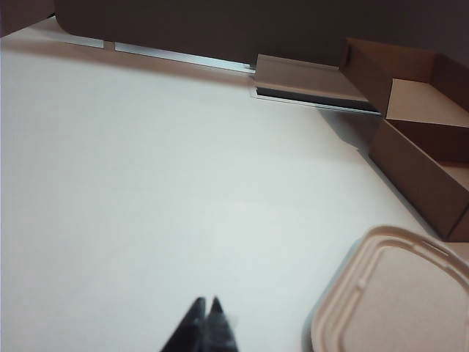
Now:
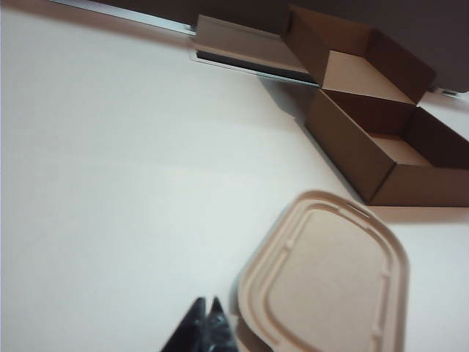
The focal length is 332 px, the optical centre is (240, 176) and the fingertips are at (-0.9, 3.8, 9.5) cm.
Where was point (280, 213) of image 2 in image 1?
[349, 250]
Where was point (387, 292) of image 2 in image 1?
out of view
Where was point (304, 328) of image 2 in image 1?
out of view
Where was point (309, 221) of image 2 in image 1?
[381, 259]
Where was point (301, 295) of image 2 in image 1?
[378, 339]
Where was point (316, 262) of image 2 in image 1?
[393, 304]
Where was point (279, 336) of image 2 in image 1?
out of view
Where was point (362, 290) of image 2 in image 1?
[445, 336]
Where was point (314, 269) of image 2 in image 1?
[390, 311]
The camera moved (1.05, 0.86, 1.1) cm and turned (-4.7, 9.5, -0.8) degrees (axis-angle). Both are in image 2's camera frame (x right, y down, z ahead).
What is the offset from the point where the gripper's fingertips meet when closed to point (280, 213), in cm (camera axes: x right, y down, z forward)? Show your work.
Same point in image 1: (349, 250)
Lens distortion: small
With the camera's turn undone = (349, 250) rotated by (4.7, -9.5, 0.8) degrees = (289, 221)
Disparity in x = 289 - 280 = 9 px, too small to triangulate
Estimated depth ≈ 34.2 cm
Right of the camera = (x - centre x) × depth / focal length = (280 - 240) × 34.2 / 332 = 4.1 cm
Down from the camera = (y - centre y) × depth / focal length = (213 - 176) × 34.2 / 332 = 3.8 cm
Offset = (right, down, depth) - fingertips = (4.1, 3.8, 34.2) - (-0.9, 3.8, 9.5) = (5.0, 0.0, 24.7) cm
Between the fingers? no
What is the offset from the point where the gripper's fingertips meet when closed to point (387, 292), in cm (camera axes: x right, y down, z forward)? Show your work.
Same point in image 1: out of view, so can't triangulate
Estimated depth ≈ 28.5 cm
Right of the camera = (x - centre x) × depth / focal length = (387 - 240) × 28.5 / 332 = 12.6 cm
Down from the camera = (y - centre y) × depth / focal length = (292 - 176) × 28.5 / 332 = 10.0 cm
Offset = (right, down, depth) - fingertips = (12.6, 10.0, 28.5) - (-0.9, 3.8, 9.5) = (13.5, 6.2, 19.0) cm
Between the fingers? no
